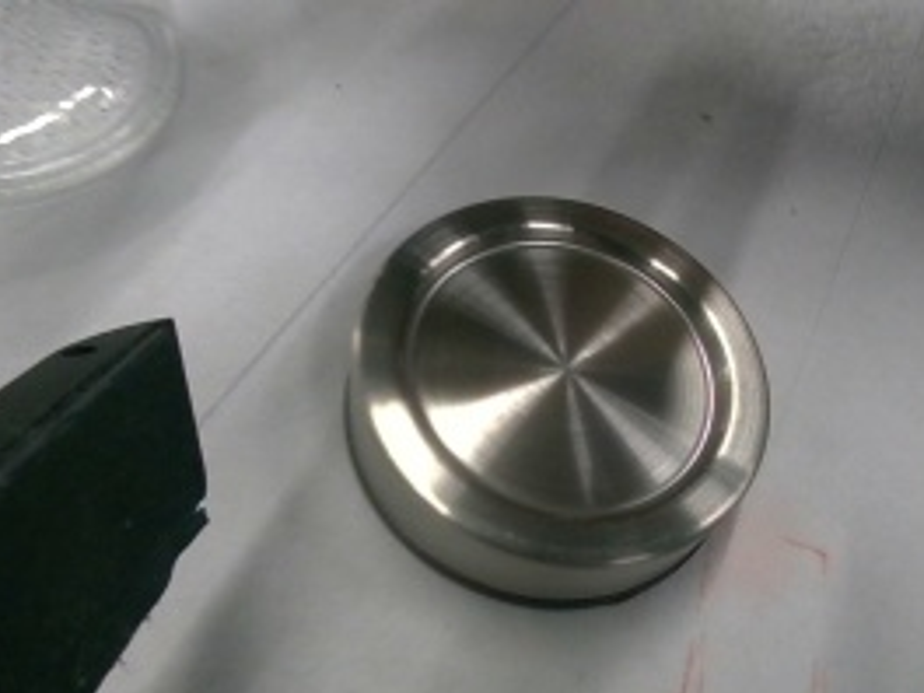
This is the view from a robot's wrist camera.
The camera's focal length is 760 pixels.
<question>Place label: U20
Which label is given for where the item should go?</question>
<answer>The label given is U20.</answer>
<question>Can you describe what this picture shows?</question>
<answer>A round, silvery metal object sits on a whitish surface, with a black piece at the left edge and part of a clear, rounded object in the top left corner.</answer>
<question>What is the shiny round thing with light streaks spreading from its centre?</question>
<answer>A round brushed-metal object, like a lid</answer>
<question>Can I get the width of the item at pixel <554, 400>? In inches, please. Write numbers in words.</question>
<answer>three inches</answer>
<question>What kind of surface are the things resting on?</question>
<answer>They are resting on a pale, whitish surface with a thin line across it and some faint red marks.</answer>
